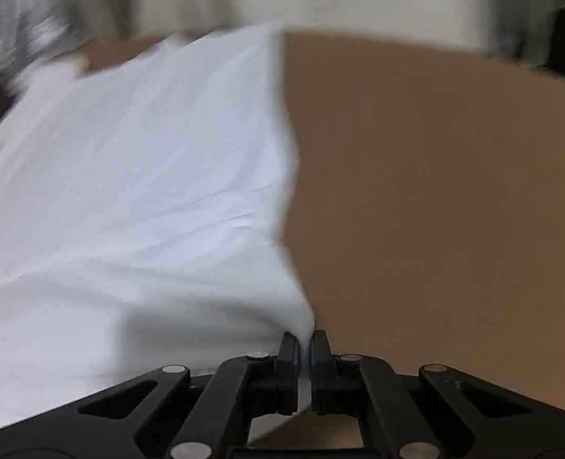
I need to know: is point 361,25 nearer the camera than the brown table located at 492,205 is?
No
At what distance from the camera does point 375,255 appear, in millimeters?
226 mm
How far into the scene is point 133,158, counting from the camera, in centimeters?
32.2 cm
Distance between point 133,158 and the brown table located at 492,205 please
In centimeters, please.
28.9 cm
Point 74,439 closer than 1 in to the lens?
No
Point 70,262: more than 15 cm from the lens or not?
Yes
